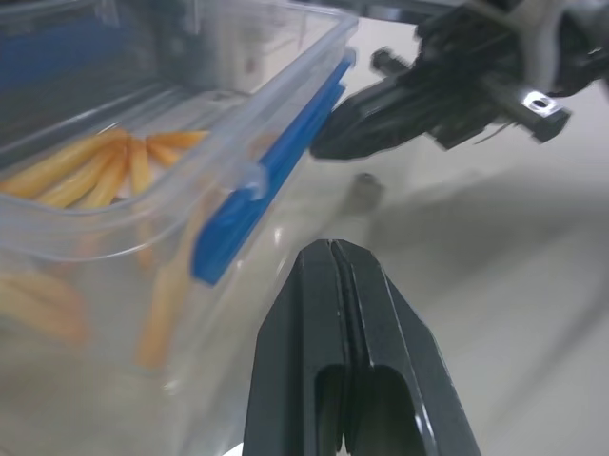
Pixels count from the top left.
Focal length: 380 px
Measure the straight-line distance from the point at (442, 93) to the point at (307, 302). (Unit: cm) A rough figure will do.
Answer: About 15 centimetres, straight-line.
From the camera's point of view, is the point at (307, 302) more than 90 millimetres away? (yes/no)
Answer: no
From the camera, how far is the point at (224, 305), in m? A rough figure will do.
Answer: Roughly 0.18 metres.
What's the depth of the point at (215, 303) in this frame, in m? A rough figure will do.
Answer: Around 0.18 metres.
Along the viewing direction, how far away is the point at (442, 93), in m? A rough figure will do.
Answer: Looks like 0.18 metres.
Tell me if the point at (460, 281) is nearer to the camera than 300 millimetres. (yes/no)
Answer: yes
